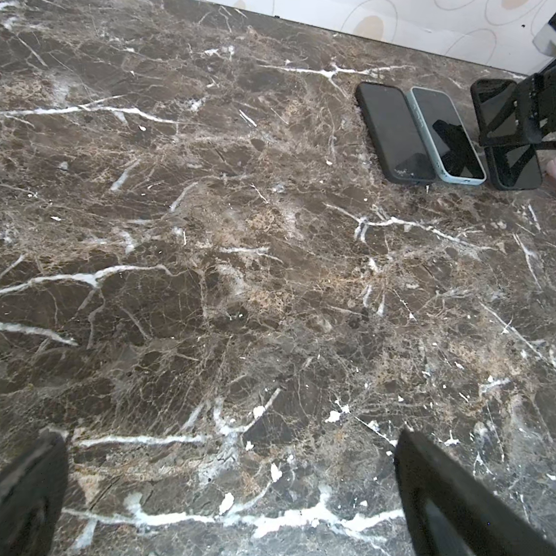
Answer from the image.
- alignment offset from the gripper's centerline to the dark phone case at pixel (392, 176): 0.19 m to the right; 0.00 m up.
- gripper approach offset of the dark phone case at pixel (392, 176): 0.33 m.
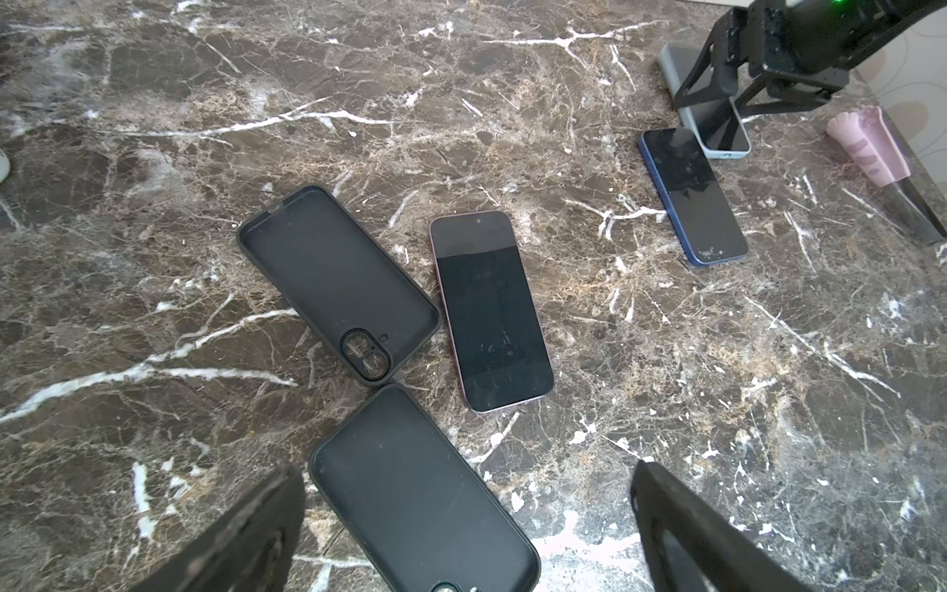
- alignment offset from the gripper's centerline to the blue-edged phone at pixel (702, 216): 0.24 m to the right; 0.01 m up.
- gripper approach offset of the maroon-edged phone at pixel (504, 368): 0.14 m.
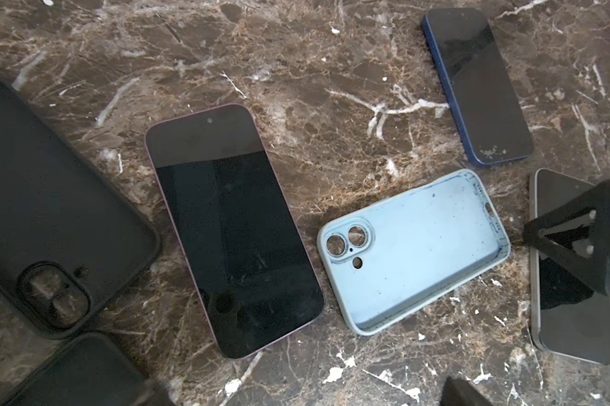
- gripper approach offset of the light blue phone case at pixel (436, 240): 0.14 m.
